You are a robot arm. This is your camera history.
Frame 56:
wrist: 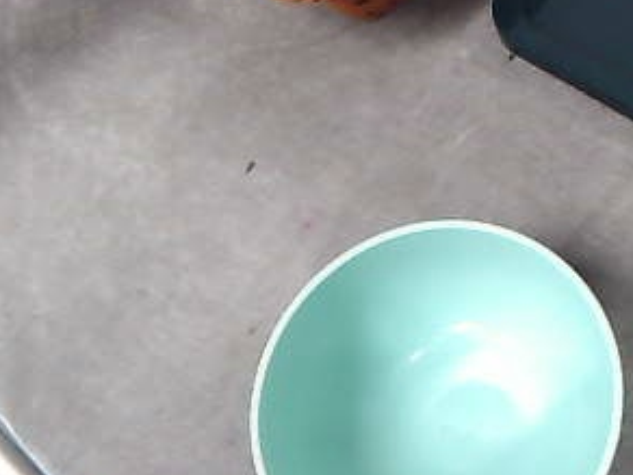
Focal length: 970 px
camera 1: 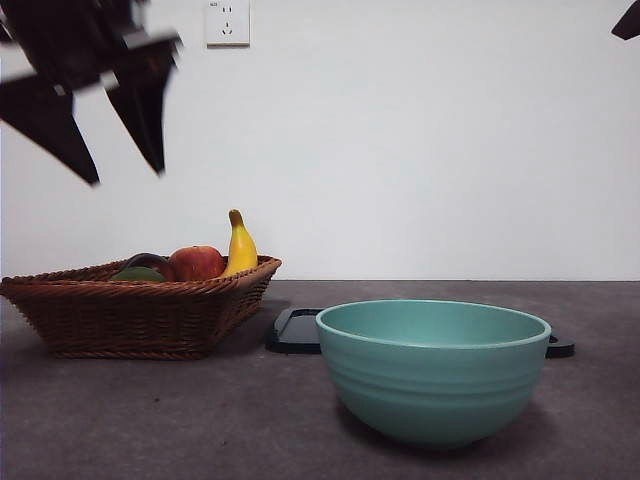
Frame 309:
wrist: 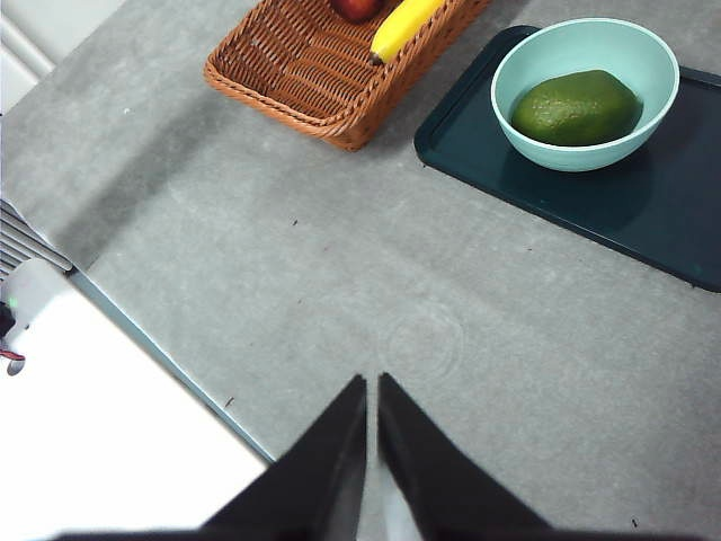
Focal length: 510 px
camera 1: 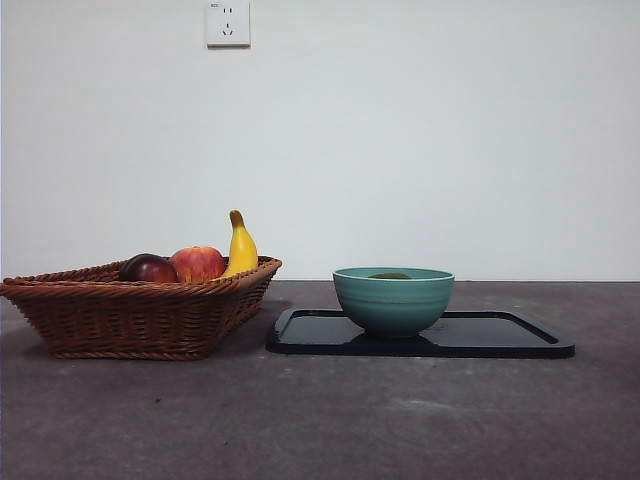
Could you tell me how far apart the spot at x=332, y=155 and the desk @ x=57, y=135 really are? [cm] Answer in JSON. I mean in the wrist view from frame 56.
{"value_cm": 15.0}
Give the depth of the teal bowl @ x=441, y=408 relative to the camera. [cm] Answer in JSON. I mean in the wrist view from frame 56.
{"value_cm": 35.0}
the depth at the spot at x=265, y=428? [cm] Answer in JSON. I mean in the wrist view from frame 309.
{"value_cm": 36.5}
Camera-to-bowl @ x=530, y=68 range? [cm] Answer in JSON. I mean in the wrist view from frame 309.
{"value_cm": 38.8}
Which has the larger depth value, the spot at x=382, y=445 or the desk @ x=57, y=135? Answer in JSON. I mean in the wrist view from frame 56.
{"value": "desk @ x=57, y=135"}
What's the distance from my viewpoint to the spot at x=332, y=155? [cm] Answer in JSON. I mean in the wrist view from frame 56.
{"value_cm": 41.8}
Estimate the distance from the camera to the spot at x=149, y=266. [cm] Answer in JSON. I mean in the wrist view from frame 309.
{"value_cm": 47.0}
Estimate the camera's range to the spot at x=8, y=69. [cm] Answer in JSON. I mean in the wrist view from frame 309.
{"value_cm": 125.8}
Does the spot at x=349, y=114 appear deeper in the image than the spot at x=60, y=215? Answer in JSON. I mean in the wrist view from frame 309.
{"value": false}
